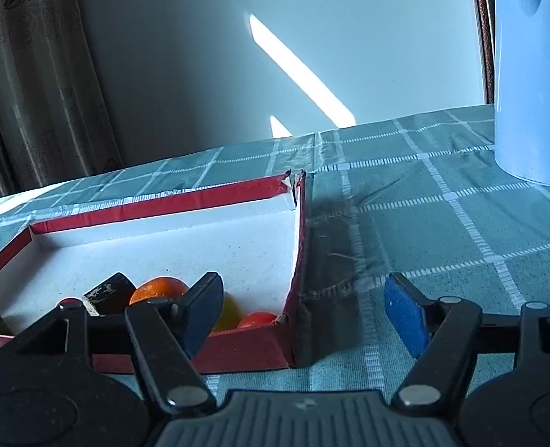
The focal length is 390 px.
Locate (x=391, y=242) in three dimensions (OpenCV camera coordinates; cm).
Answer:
(8.6, 1.5, 28.5)

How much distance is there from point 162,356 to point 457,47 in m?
0.98

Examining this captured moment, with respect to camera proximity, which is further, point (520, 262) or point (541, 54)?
point (541, 54)

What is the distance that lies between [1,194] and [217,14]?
79.8 centimetres

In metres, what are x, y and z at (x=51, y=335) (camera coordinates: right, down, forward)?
(-0.053, 0.027, 0.081)

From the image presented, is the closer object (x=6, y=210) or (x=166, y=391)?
(x=166, y=391)

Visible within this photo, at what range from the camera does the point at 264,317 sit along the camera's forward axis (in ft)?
0.68

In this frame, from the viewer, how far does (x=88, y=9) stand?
1115mm

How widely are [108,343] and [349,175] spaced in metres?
0.35

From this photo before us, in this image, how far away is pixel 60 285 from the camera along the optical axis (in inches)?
12.87

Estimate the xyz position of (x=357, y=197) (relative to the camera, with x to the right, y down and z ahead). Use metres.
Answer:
(0.076, -0.023, 0.360)

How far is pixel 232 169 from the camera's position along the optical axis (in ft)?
1.68

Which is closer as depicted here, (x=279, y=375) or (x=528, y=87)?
(x=279, y=375)

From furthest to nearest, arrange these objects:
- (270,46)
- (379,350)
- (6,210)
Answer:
(270,46) > (6,210) > (379,350)

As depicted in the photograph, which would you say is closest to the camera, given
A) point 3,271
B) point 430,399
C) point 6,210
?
point 430,399

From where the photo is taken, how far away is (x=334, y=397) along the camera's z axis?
0.06 meters

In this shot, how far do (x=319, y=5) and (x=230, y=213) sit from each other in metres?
0.77

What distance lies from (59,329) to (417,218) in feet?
0.92

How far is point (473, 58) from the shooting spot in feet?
2.65

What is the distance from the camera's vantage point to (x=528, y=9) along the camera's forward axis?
24.8 cm

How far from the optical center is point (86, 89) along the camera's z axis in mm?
1218

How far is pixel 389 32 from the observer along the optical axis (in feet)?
2.84

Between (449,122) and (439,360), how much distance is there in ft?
1.69
